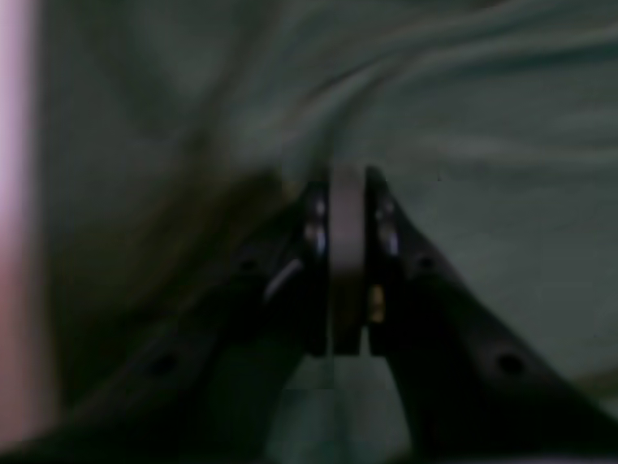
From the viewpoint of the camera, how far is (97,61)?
14.4cm

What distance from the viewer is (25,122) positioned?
14.6cm

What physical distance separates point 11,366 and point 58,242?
43 mm

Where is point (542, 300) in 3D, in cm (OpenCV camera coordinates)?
(7.5, 2.2, 13.7)

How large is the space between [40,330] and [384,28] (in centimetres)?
14.8

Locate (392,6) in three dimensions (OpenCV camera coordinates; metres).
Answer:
(0.027, -0.073, 0.139)

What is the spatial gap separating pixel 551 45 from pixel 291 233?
0.109 meters

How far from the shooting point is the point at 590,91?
0.449ft

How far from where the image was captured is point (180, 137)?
143 millimetres

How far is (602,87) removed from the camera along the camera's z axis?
0.447ft

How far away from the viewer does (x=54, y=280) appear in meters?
0.149

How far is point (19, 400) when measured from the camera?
15.2cm

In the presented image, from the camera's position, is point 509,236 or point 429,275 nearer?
point 429,275

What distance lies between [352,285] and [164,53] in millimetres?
98

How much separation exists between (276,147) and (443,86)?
57 mm

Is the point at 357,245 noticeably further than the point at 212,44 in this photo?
No

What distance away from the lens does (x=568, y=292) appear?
137 mm

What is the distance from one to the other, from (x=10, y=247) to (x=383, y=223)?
124 mm

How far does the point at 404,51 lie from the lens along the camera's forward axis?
0.136m

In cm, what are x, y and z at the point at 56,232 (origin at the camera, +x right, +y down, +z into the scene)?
(-8.1, 0.0, 14.8)
